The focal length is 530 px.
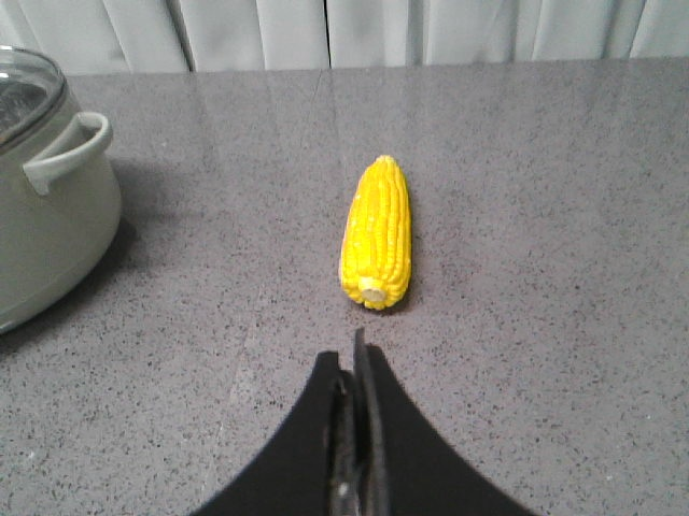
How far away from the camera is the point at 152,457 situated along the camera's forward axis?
314mm

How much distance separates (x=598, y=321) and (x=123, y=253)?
37.7 centimetres

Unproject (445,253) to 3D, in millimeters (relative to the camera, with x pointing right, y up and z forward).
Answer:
(85, -6, 431)

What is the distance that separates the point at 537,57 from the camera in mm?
702

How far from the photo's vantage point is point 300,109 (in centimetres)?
64.1

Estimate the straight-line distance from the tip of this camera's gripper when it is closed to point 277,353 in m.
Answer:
0.257

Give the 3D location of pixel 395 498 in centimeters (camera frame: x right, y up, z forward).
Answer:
(0.6, -3.0, 6.4)

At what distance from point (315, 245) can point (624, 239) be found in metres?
0.250

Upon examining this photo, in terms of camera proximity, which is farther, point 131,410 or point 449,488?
point 131,410

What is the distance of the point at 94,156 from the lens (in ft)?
1.162

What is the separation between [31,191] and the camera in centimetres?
34.6

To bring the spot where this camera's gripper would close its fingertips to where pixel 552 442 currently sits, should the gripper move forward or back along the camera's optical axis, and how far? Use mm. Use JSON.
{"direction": "forward", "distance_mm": 188}

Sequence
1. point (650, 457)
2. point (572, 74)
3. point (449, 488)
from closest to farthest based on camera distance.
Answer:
point (449, 488) < point (650, 457) < point (572, 74)

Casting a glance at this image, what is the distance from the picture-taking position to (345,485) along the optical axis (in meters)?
0.091

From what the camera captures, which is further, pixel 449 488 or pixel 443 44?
pixel 443 44

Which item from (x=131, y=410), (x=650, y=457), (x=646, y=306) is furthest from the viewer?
(x=646, y=306)

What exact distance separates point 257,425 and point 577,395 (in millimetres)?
196

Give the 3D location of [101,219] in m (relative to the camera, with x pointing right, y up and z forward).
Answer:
(-0.185, 0.020, 0.413)

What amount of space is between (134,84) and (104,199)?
1.230ft

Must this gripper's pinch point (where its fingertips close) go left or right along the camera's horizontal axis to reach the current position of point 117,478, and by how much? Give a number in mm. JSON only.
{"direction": "left", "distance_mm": 130}

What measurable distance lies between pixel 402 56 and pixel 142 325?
50.9cm

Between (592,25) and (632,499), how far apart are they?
23.19 inches

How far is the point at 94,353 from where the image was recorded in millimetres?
376

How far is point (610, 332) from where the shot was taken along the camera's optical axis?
360mm

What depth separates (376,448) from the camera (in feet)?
0.251

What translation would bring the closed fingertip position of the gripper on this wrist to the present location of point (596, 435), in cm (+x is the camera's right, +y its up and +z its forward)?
(14.3, -7.7, 18.9)
